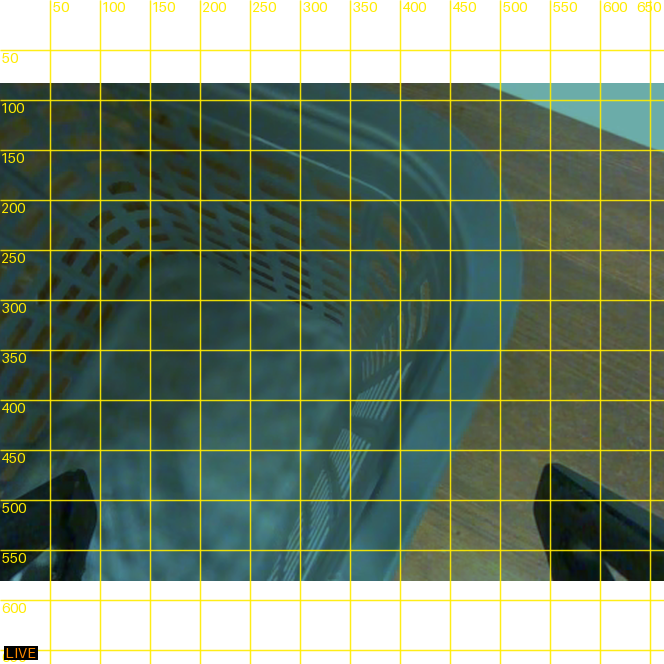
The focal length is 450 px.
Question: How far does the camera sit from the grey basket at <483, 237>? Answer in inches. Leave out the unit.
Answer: 5.8

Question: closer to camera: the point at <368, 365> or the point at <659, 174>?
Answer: point at <368, 365>

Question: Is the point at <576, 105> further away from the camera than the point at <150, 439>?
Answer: yes

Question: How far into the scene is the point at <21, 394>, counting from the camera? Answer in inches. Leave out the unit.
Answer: 13.7

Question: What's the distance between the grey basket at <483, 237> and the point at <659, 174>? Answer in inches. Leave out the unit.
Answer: 17.1

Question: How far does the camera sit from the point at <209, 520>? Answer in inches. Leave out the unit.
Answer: 14.7

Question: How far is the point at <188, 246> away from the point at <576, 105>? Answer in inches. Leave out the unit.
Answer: 16.4

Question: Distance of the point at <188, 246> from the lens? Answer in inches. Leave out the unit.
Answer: 16.0

